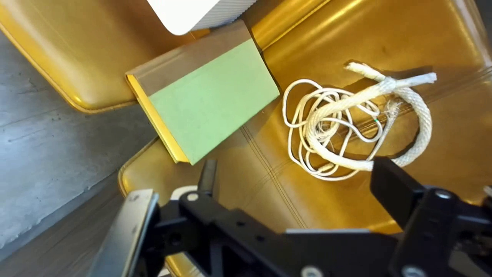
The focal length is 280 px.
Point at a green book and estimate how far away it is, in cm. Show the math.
Location: (204, 87)
Endpoints: (183, 46), (228, 135)
Apparent size = √((228 − 183)² + (135 − 46)²) = 100 px
Physical size ≈ 14.6 cm
Depth = focal length × physical size / apparent size = 280 × 14.6 / 100 = 40.9 cm
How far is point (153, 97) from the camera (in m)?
0.37
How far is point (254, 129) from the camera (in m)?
0.56
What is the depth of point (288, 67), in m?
0.51
